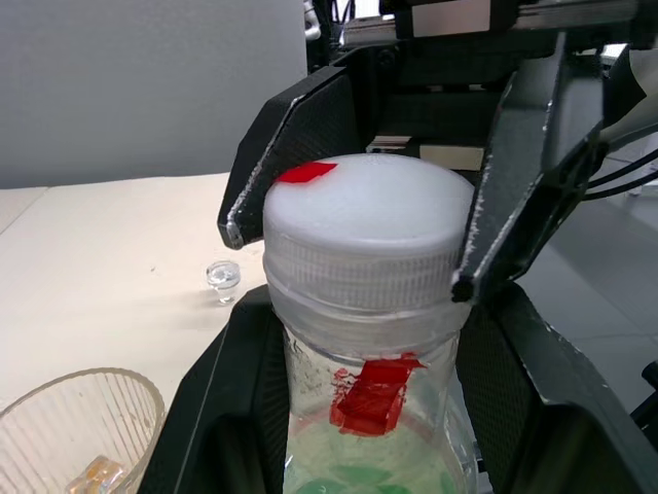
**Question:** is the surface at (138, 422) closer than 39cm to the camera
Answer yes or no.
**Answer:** yes

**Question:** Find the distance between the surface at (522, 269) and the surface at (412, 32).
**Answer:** It's about 7.0cm.

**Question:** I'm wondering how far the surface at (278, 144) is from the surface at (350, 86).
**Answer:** I get 4.3cm.

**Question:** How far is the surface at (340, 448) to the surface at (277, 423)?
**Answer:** Estimated: 1.9cm.

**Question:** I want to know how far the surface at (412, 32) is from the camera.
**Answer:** 10.4cm or so.

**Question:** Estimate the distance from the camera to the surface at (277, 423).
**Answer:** Estimated at 6.6cm.

